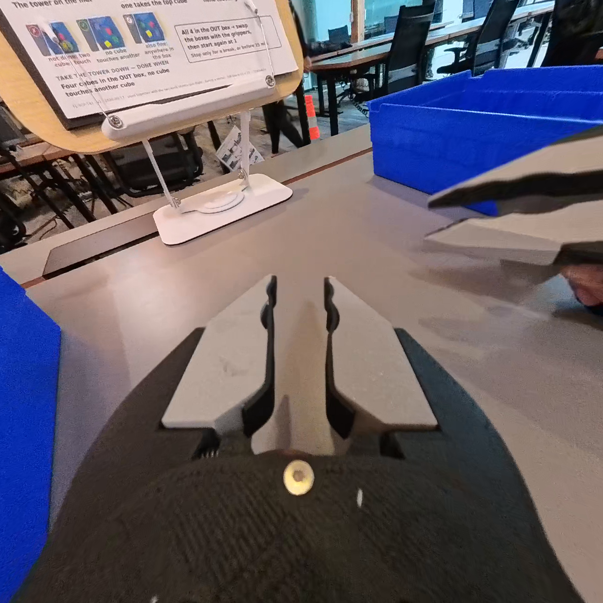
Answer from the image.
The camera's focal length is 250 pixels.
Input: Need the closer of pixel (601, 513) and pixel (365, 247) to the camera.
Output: Pixel (601, 513) is the nearer one.
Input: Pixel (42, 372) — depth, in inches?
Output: It's 8.4in away.
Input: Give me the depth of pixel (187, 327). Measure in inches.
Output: Roughly 9.9in.
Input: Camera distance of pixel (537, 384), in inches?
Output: That's 6.5in.
